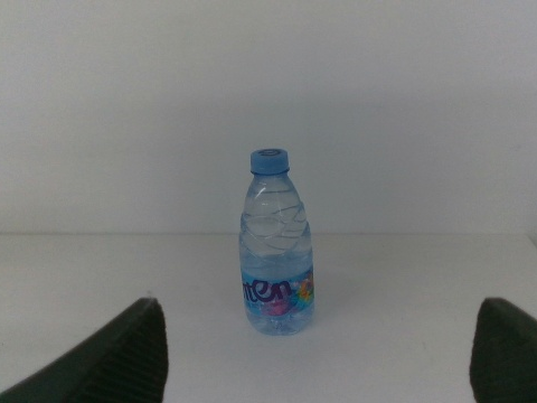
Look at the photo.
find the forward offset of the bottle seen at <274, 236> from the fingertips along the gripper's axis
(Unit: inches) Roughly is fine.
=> 11
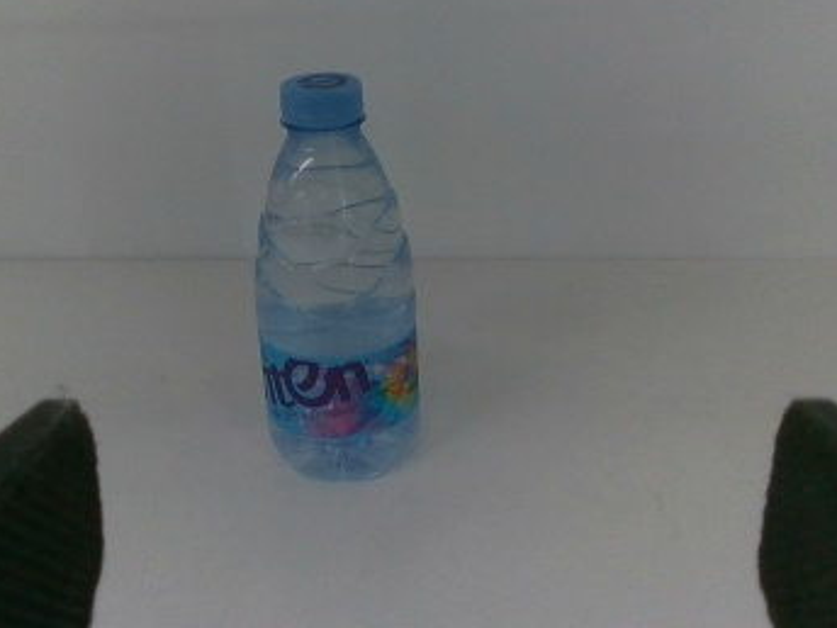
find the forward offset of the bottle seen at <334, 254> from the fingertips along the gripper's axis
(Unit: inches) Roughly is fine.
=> 11
